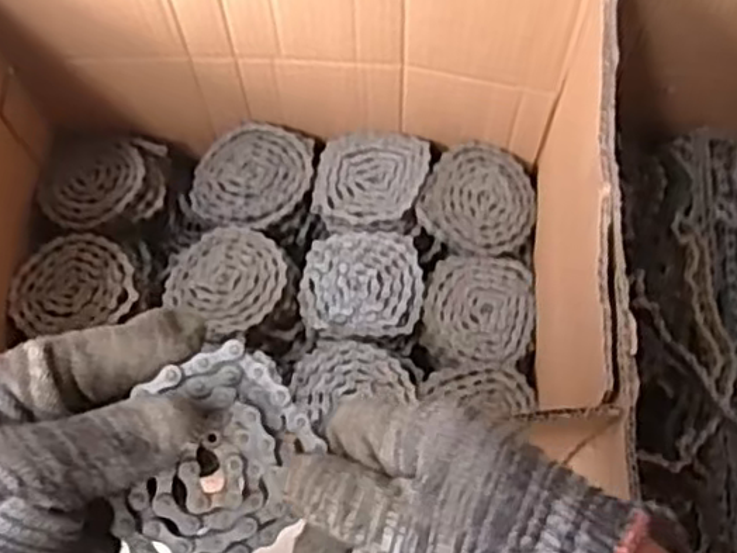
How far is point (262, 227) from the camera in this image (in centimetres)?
73.8

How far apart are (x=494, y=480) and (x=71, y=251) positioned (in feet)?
1.722

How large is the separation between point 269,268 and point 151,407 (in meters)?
0.401

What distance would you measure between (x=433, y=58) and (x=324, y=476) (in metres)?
0.421

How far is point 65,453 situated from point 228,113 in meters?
0.502

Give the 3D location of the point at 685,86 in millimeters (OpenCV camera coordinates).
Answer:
(257, -154, 688)

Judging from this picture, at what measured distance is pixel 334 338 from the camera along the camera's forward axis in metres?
0.698

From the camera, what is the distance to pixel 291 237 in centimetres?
76.5

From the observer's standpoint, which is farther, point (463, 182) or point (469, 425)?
point (463, 182)

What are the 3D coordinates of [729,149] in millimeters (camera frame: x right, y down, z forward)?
(311, -109, 730)

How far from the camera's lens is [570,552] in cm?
29.5

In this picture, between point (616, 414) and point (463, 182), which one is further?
point (463, 182)

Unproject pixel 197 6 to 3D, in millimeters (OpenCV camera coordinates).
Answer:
(-123, -196, 629)

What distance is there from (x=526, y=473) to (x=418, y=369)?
1.284ft

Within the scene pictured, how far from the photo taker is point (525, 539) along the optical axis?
0.297m

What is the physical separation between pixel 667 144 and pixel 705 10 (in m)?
0.149

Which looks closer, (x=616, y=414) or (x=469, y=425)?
(x=469, y=425)

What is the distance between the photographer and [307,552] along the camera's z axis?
0.355 meters

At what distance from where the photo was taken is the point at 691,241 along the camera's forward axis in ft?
2.278

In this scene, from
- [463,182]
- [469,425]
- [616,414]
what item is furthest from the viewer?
[463,182]

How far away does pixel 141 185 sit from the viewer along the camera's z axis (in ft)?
2.436

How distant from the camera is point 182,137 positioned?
0.796m

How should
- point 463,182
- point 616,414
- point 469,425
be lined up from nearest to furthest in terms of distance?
point 469,425
point 616,414
point 463,182
